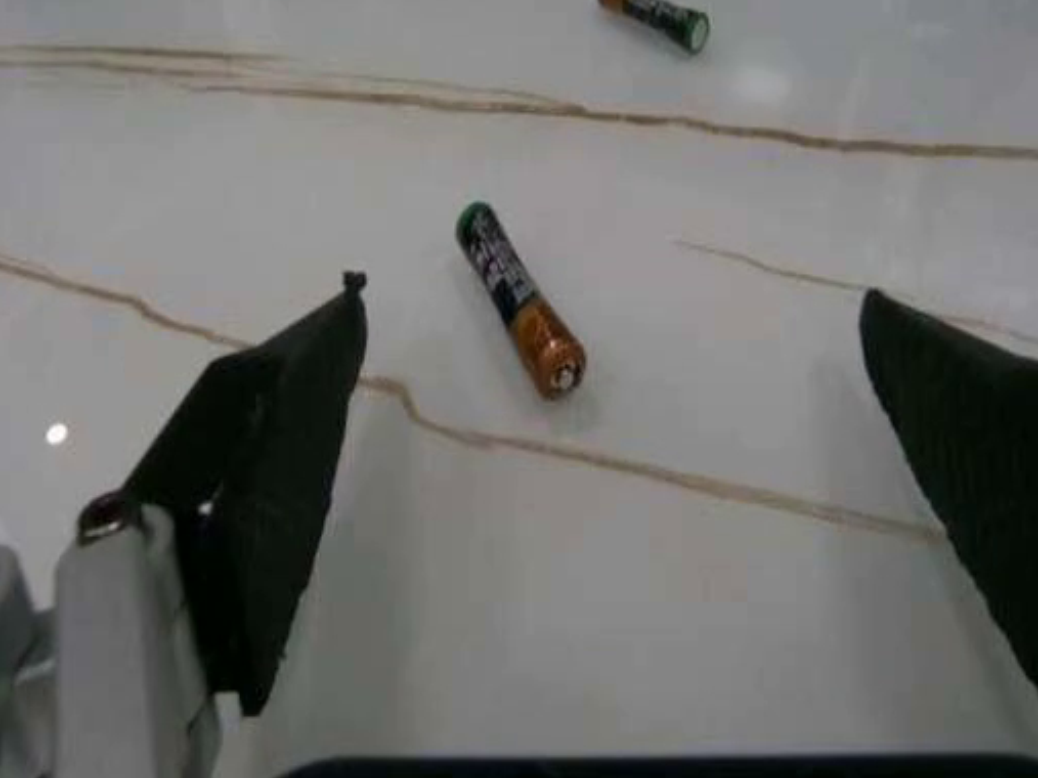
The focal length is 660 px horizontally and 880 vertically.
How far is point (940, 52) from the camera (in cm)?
19.7
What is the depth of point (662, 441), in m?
0.117
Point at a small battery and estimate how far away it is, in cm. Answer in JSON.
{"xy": [553, 357], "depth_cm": 11.7}
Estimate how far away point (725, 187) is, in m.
0.161
